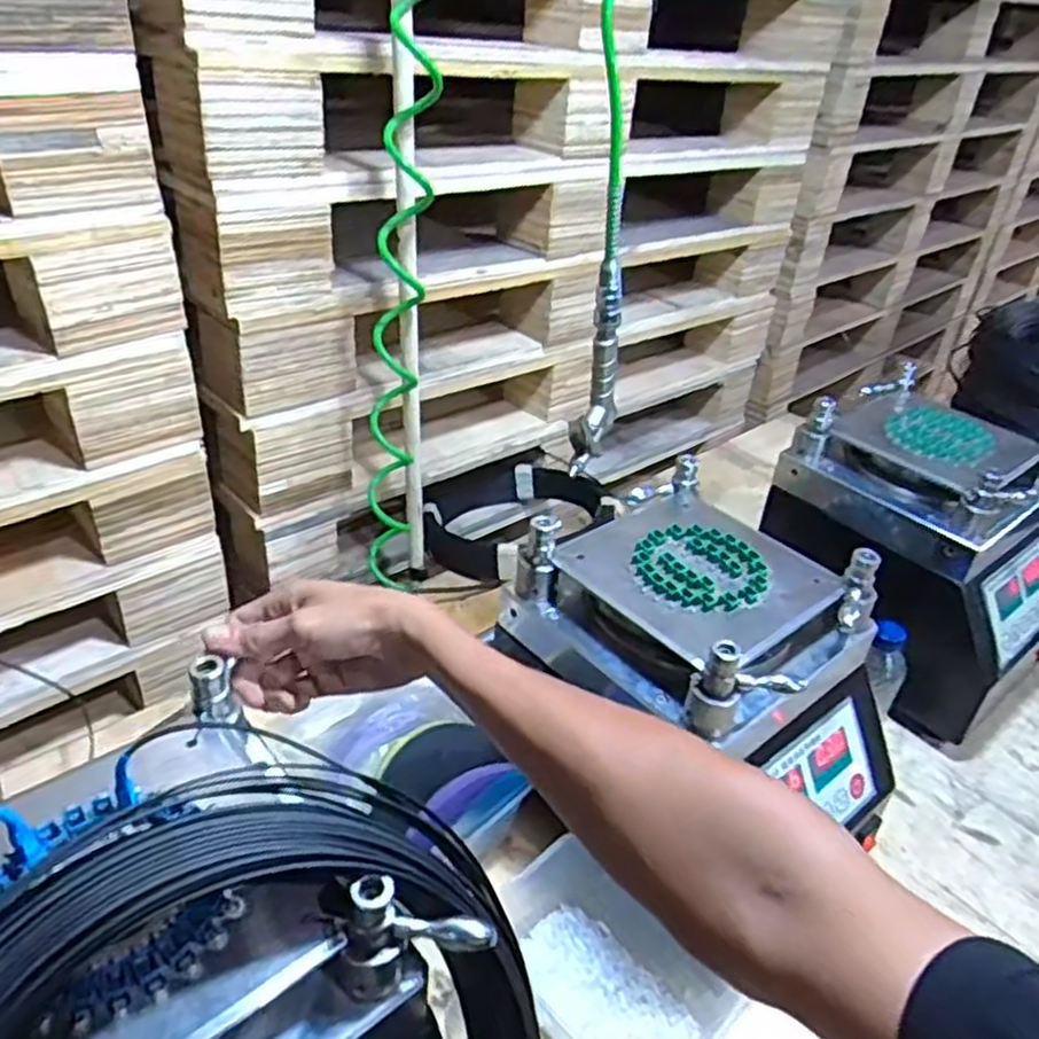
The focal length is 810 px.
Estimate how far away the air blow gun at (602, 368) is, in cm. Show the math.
Opposite edges: (619, 263), (577, 475)
Physical span ≈ 18.5 cm
Apparent span = √((619 − 577)² + (475 − 263)²) = 216 px
Depth = focal length × physical span ÷ apparent span = 810 × 18.5 ÷ 216 = 69.4 cm
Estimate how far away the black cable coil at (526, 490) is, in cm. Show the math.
Opposite edges: (437, 564), (591, 476)
Physical span ≈ 24.6 cm
Apparent span = √((591 − 437)² + (564 − 476)²) = 177 px
Depth = focal length × physical span ÷ apparent span = 810 × 24.6 ÷ 177 = 112.6 cm
